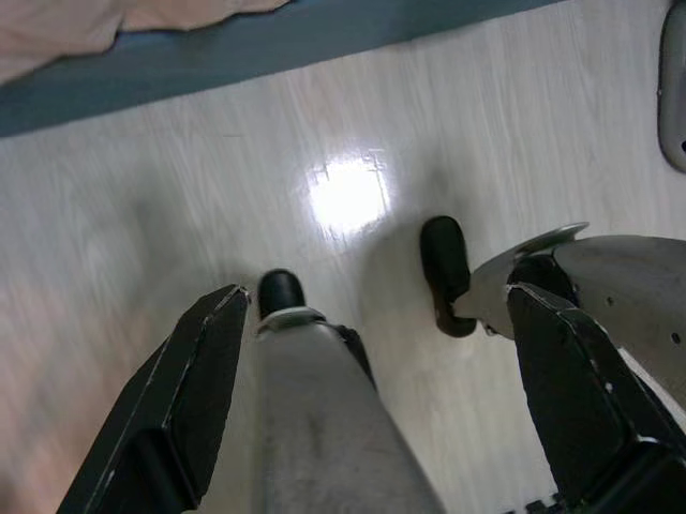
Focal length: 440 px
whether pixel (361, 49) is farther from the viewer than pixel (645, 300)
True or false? True.
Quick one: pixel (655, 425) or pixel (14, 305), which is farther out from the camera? Pixel (14, 305) is further away.
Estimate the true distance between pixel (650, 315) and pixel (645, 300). Close to 0.9 cm.
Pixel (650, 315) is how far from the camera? About 24.3 cm from the camera.
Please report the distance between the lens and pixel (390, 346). Close to 67.9 cm.
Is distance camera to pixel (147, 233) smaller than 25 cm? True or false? False.
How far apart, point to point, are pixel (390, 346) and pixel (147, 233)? They're about 39.3 cm apart.
